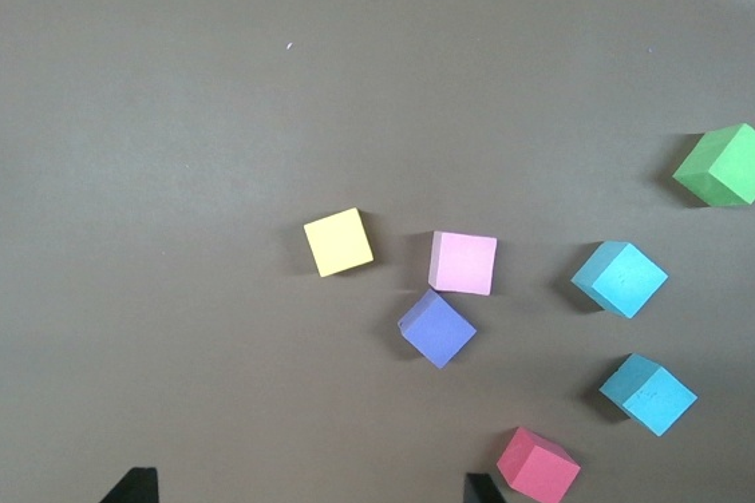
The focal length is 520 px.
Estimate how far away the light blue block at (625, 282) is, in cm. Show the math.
Actual size ≈ 7.8 cm
Endpoints: (592, 254), (646, 300)
Size in the image = √((646 - 592)² + (300 - 254)²) = 71 px
Depth = focal length · actual size / size in the image = 520 · 7.8 / 71 = 57.1 cm
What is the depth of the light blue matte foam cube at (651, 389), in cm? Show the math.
Actual size ≈ 6.5 cm
Endpoints: (629, 416), (667, 371)
Size in the image = √((667 - 629)² + (416 - 371)²) = 59 px
Depth = focal length · actual size / size in the image = 520 · 6.5 / 59 = 57.3 cm
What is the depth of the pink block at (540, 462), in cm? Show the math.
Actual size ≈ 6.8 cm
Endpoints: (523, 492), (552, 443)
Size in the image = √((552 - 523)² + (492 - 443)²) = 57 px
Depth = focal length · actual size / size in the image = 520 · 6.8 / 57 = 62.0 cm
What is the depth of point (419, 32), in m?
0.583
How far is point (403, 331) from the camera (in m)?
0.576
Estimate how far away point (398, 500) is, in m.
0.671
